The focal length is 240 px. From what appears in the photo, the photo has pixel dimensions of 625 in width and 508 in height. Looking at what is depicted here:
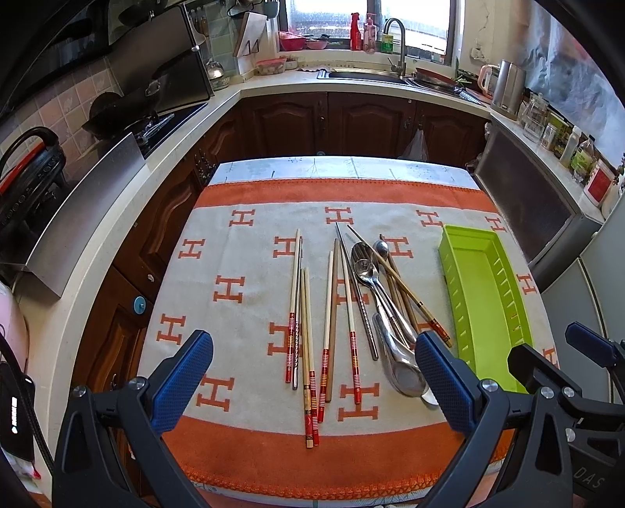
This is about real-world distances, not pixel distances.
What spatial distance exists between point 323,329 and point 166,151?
1.699 ft

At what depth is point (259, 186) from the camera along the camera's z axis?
0.47 m

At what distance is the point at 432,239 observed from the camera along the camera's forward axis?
1.236 feet

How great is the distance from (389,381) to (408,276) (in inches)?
6.18

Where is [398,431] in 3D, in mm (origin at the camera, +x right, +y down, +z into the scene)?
(101, 192, 215)

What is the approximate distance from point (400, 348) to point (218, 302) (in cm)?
25.4

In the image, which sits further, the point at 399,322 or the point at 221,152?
the point at 221,152

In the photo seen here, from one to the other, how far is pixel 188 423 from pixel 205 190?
45.5cm

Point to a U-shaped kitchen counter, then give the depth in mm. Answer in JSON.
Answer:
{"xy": [351, 84], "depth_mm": 712}

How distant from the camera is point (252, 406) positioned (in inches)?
9.55

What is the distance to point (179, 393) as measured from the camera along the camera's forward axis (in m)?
0.07

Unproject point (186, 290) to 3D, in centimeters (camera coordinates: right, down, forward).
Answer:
(-19.4, 3.9, 33.7)

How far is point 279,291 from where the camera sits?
0.33 m

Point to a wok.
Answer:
[116,113]

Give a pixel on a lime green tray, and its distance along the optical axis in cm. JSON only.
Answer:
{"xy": [484, 296], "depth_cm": 30.5}

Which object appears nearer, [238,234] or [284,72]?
[238,234]

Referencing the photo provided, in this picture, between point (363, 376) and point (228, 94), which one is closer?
point (363, 376)

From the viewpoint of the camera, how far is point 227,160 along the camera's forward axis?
78.1 centimetres

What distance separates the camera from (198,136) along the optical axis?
1.745 feet

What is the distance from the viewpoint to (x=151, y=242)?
43.8 cm
